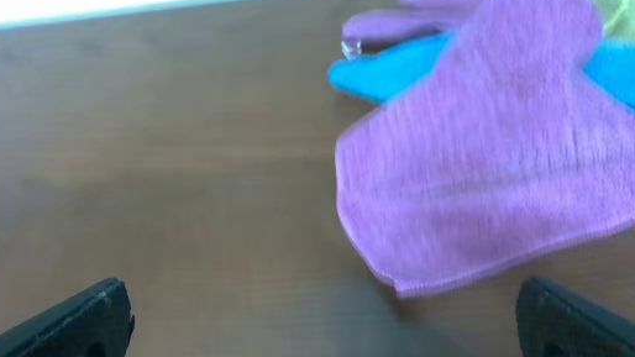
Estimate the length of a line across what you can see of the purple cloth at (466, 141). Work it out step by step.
Actual span ≈ 17.8 cm
Endpoints: (337, 197), (597, 86)
Span in pixels = √((597 − 337)² + (197 − 86)²) = 283 px
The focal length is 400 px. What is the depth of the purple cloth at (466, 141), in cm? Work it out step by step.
Distance = focal length × actual span / span in pixels = 400 × 17.8 / 283 = 25.2 cm
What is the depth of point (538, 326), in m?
0.08
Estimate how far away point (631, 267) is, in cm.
23.9
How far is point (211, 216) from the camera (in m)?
0.30
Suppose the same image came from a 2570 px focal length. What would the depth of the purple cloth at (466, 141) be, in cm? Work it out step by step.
Distance = focal length × actual span / span in pixels = 2570 × 17.8 / 283 = 161.6 cm
